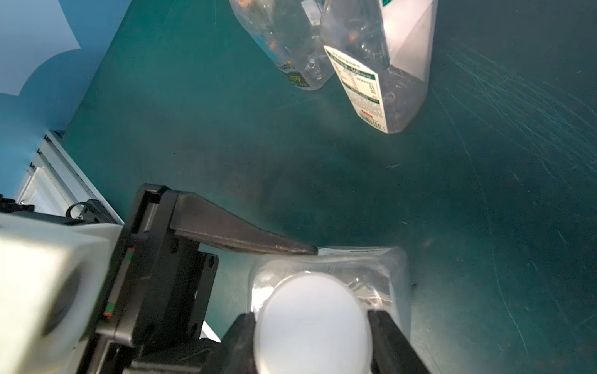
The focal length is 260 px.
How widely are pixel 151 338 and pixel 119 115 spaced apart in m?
0.434

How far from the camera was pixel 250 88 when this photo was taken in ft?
1.133

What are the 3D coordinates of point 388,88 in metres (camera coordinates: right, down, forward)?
(0.064, -0.065, 0.180)

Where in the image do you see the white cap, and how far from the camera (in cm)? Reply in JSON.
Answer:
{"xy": [311, 361], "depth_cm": 7.9}

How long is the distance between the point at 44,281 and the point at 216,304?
278mm

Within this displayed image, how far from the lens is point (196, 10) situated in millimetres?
411

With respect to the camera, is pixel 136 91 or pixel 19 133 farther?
pixel 19 133

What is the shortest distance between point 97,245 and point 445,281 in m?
0.249

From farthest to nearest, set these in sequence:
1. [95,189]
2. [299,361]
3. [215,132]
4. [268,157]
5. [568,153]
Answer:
1. [95,189]
2. [215,132]
3. [268,157]
4. [568,153]
5. [299,361]

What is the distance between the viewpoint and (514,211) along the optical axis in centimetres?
21.5

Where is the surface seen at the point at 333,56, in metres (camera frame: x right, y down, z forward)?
(0.024, -0.083, 0.173)

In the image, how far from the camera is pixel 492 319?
0.211m

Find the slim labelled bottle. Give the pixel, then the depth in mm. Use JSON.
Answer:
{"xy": [375, 65], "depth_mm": 156}

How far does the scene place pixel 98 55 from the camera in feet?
1.724

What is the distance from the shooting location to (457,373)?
21.5 centimetres

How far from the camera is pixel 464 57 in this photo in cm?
24.7

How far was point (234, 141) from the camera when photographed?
342mm

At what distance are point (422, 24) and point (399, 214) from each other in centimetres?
15.4

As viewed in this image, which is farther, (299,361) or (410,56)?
(410,56)
